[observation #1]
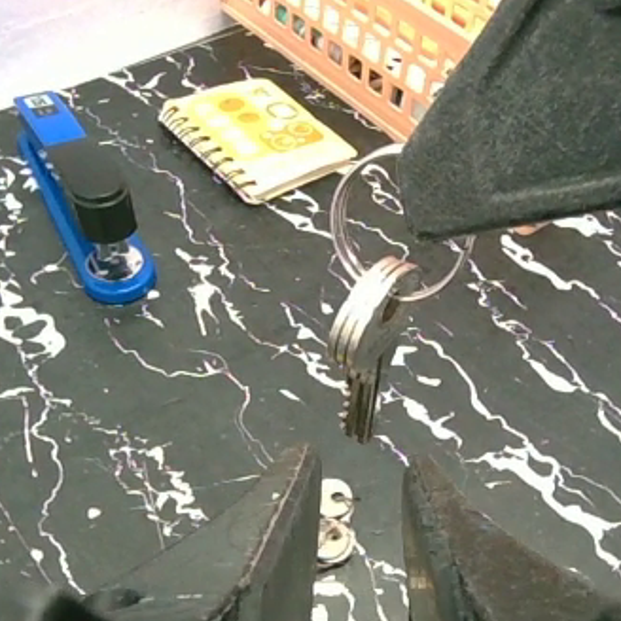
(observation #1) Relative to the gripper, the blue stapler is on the left.
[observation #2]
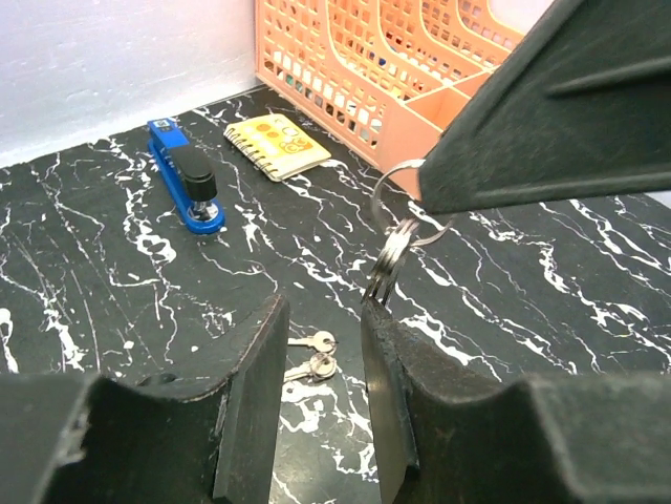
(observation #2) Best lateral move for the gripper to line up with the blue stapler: left.
